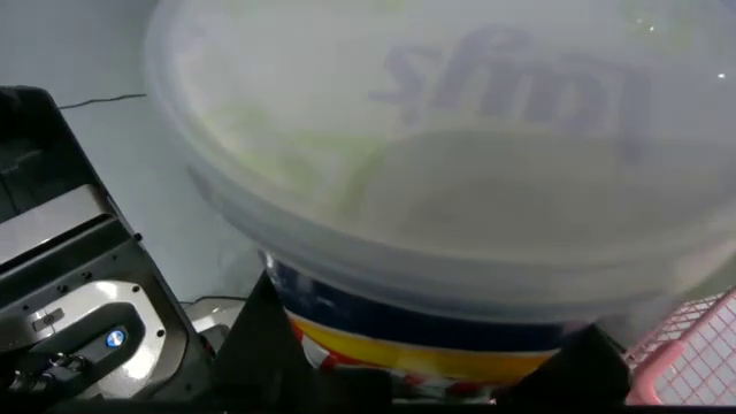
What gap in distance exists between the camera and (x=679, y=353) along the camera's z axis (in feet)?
1.369
